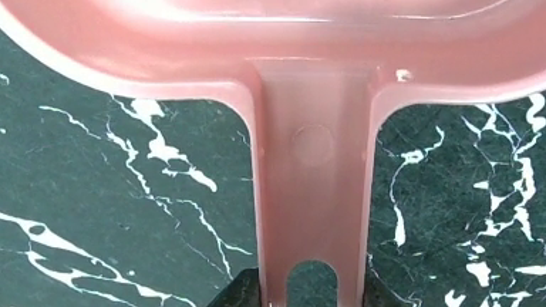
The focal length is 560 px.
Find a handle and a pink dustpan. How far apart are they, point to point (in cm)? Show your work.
Handle: at (312, 130), depth ≈ 11.9 cm
Pink dustpan: at (319, 3), depth ≈ 13.4 cm
Difference across the image ≈ 3.3 cm
Depth difference = 13.4 − 11.9 = 1.5 cm
Distance = √(difference across the image² + depth difference²) = √(3.3² + 1.5²) = 3.6 cm
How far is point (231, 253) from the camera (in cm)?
20.8
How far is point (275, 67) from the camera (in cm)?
11.4
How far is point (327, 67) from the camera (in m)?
0.114
